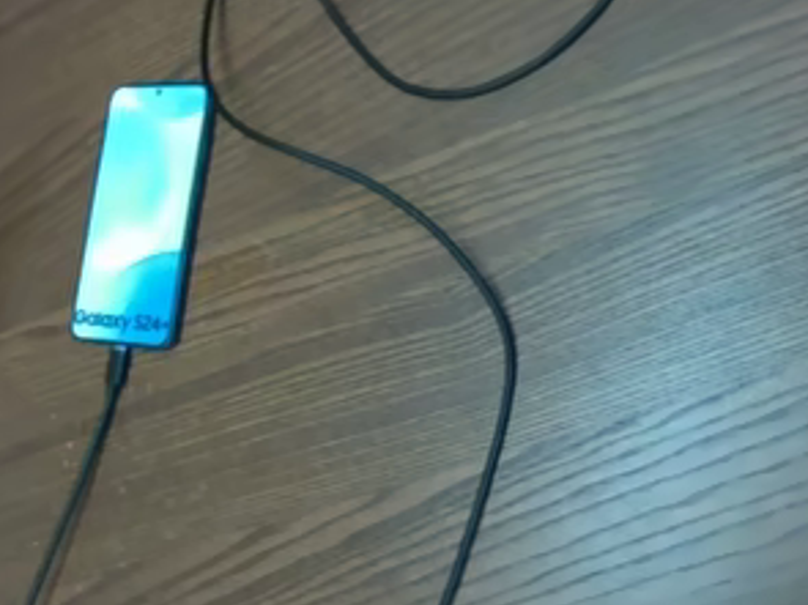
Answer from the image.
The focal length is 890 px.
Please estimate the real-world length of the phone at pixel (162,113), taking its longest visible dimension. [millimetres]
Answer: 158 millimeters
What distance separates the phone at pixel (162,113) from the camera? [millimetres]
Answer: 525 millimeters
